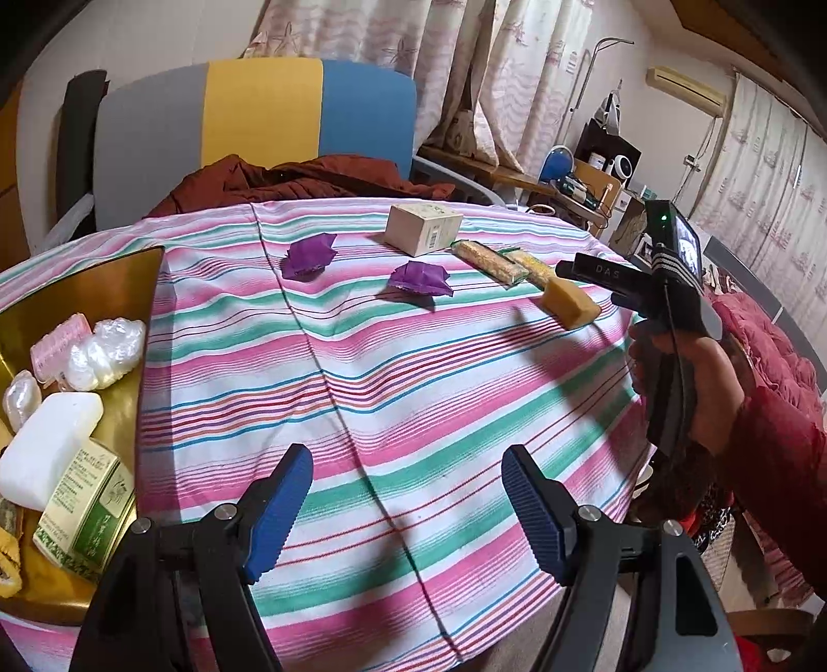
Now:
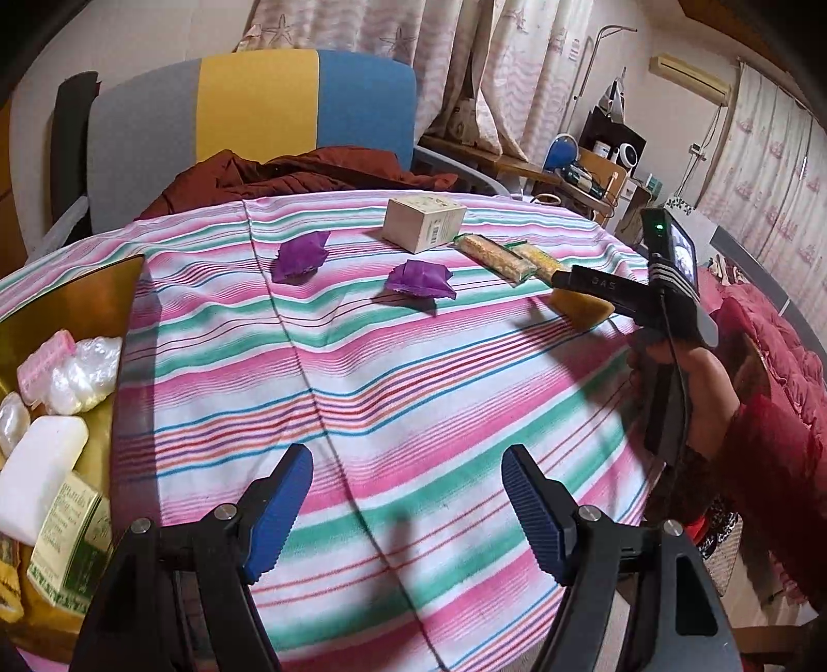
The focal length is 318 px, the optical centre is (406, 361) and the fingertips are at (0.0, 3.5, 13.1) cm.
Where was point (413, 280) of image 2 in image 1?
[414, 279]
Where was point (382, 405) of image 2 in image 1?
[386, 387]
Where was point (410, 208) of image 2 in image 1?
[411, 214]
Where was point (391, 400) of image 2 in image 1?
[394, 382]
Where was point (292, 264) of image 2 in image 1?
[301, 262]
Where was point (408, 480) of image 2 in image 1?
[411, 452]
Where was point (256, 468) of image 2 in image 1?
[270, 440]
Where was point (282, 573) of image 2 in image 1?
[294, 535]
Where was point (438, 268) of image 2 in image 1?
[437, 268]
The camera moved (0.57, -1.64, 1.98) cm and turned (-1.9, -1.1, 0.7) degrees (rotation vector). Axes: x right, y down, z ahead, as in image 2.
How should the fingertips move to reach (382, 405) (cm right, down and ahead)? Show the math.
In image 1: (386, 387)
Lens distortion: small
Corrected for the turn = (386, 387) rotated by (1.9, 1.1, -0.7) degrees = (392, 377)
Disparity in y = 377 − 405 = -28 px
Pixels from centre = 377 − 361 = 16 px
Depth = (focal length × move down − pixels from centre × move ahead) ÷ disparity = (318 × (-1.64) − 16 × 1.98) ÷ (-28) = (-521.52 − 31.68) ÷ (-28) = -553.2 ÷ (-28) = 19.8 cm
Right of the camera = (x − centre x) × depth ÷ focal length = (382 − 406) × 19.8 ÷ 318 = -1.5 cm
Down from the camera = (y − centre y) × depth ÷ focal length = (405 − 361) × 19.8 ÷ 318 = 2.7 cm
From the fingertips = (right, down, depth) − fingertips = (-1.5, 2.7, 19.8) − (0.0, 3.5, 13.1) = (-1.5, -0.8, 6.7) cm
Between the fingers? no
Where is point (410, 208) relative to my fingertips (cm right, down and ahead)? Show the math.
In image 1: (411, 214)
Lens distortion: small
Corrected for the turn = (411, 214) rotated by (1.9, 1.1, -0.7) degrees = (415, 201)
Disparity in y = 201 − 208 = -7 px, too small to triangulate
Depth ≈ 30.7 cm
Right of the camera ≈ 0.5 cm
Down from the camera ≈ -16.1 cm
From the fingertips = (right, down, depth) − fingertips = (0.5, -16.1, 30.7) − (0.0, 3.5, 13.1) = (0.5, -19.6, 17.6) cm
Between the fingers? no
